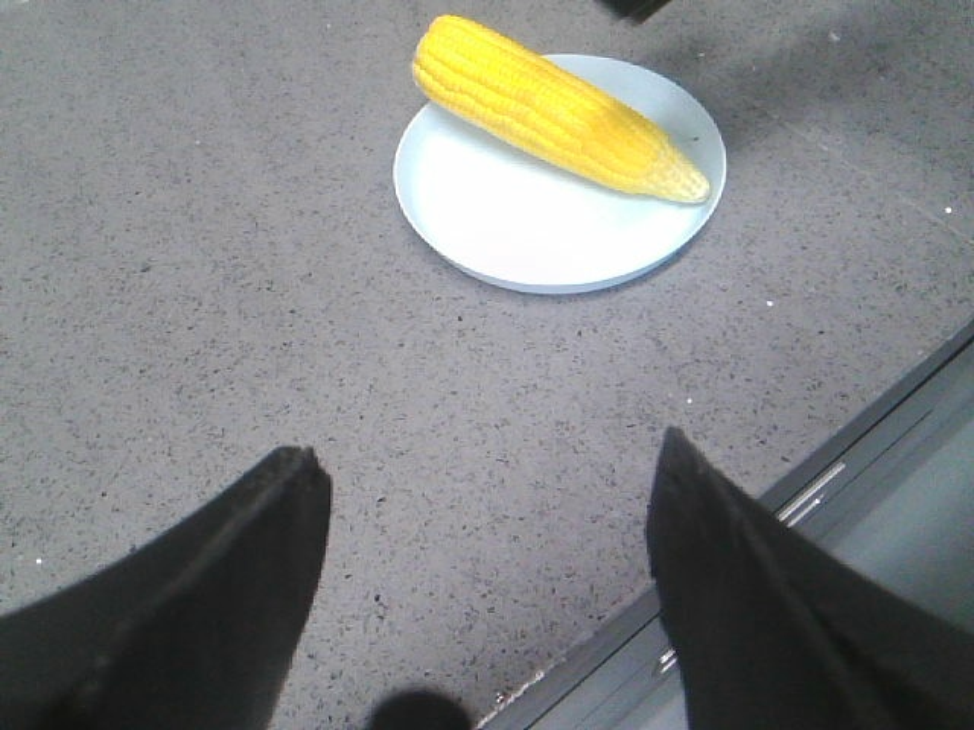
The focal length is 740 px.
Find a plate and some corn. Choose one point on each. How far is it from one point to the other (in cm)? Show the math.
Plate: at (512, 219), depth ≈ 41.4 cm
Corn: at (472, 69), depth ≈ 40.9 cm
Difference in the image plane ≈ 8.4 cm
Depth difference = 41.4 − 40.9 = 0.5 cm
Distance = √(difference in the image plane² + depth difference²) = √(8.4² + 0.5²) = 8.4 cm
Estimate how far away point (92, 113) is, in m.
0.51
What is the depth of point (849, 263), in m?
0.38
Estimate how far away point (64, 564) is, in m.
0.33
